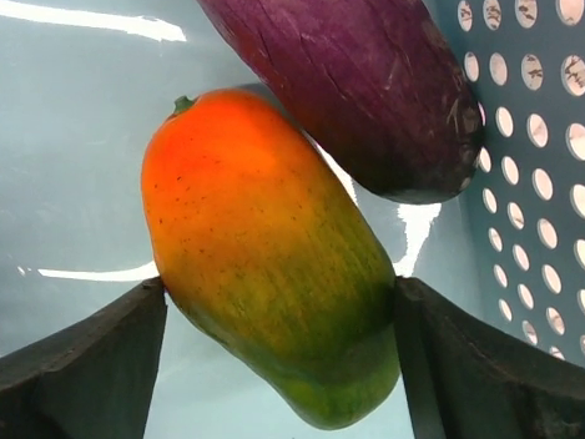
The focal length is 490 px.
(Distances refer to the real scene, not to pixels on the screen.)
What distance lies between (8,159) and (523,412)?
0.17 meters

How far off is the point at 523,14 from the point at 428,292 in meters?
0.07

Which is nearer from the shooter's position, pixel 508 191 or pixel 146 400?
pixel 146 400

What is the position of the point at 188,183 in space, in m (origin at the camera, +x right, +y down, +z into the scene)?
(-0.026, -0.009, 0.126)

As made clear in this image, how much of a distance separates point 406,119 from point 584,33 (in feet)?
0.13

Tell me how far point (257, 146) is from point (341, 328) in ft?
0.17

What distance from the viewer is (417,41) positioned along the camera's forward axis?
11.3cm

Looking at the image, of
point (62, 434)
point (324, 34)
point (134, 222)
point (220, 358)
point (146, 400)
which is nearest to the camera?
point (62, 434)

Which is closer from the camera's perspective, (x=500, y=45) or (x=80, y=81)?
(x=500, y=45)

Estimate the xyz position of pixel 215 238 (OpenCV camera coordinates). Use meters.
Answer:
(-0.019, 0.005, 0.124)

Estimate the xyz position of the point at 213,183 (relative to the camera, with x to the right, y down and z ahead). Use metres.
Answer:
(-0.020, -0.009, 0.124)

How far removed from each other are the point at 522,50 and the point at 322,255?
0.07 metres

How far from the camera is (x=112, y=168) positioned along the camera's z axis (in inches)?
6.68

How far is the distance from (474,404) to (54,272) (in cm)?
15.3

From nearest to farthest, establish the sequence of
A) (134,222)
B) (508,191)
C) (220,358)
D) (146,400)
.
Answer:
1. (146,400)
2. (508,191)
3. (134,222)
4. (220,358)

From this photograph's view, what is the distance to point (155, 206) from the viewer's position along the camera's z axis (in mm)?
131

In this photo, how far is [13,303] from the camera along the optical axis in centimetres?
18.3

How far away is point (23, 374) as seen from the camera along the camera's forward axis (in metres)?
0.08

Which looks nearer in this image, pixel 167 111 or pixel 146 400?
pixel 146 400

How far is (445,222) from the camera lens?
186mm

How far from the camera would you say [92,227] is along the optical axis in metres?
0.18

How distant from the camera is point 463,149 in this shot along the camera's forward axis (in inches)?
5.29

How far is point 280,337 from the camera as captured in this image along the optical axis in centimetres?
12.8
